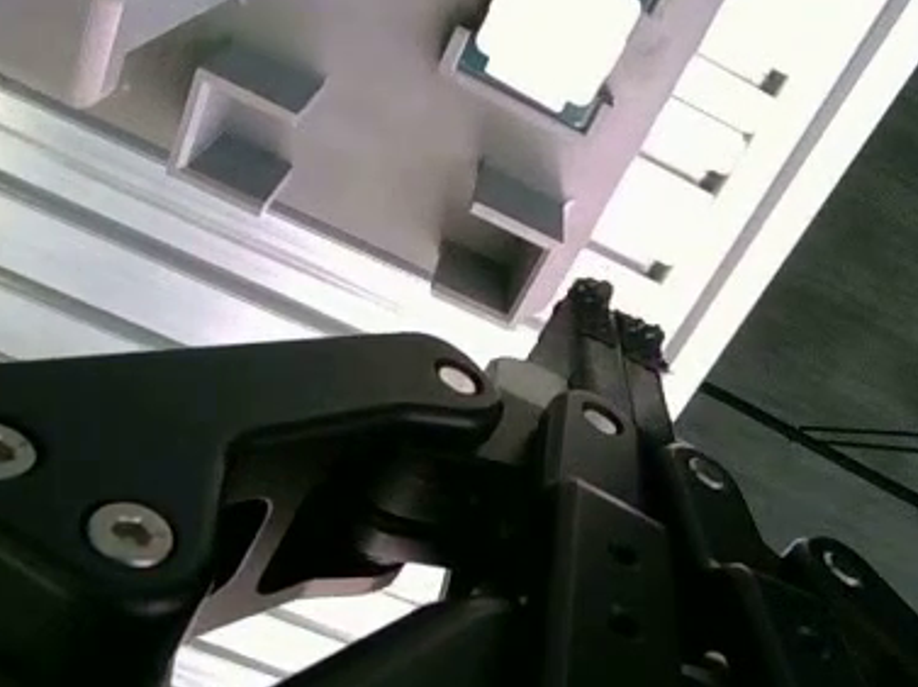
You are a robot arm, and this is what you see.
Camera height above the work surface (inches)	13.4
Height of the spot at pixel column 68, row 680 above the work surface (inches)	11.6
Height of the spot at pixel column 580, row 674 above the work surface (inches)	11.3
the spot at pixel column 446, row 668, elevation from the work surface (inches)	11.2
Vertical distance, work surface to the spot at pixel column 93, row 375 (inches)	10.6
